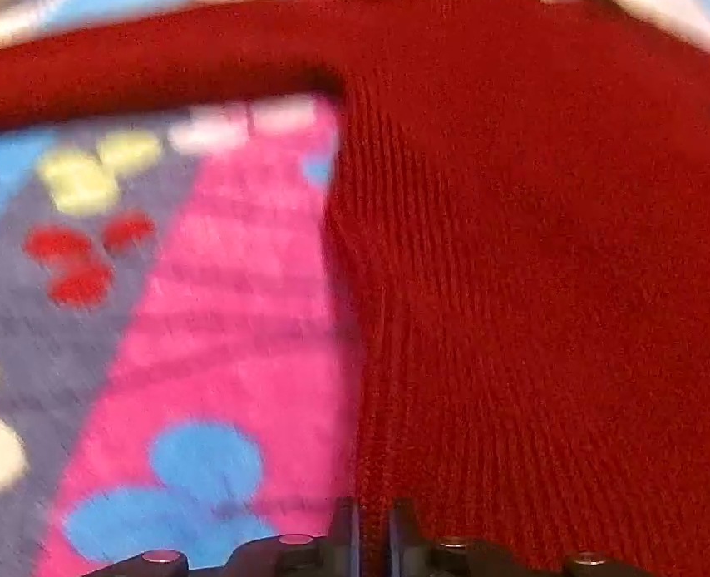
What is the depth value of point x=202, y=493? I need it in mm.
181 millimeters.
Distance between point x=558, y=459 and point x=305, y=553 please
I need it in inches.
4.5 inches.
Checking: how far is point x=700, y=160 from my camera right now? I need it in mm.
347 millimeters.
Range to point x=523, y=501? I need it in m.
0.171 meters.
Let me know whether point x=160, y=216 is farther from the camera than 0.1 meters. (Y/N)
Y.
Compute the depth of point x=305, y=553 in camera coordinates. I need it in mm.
99 millimeters.
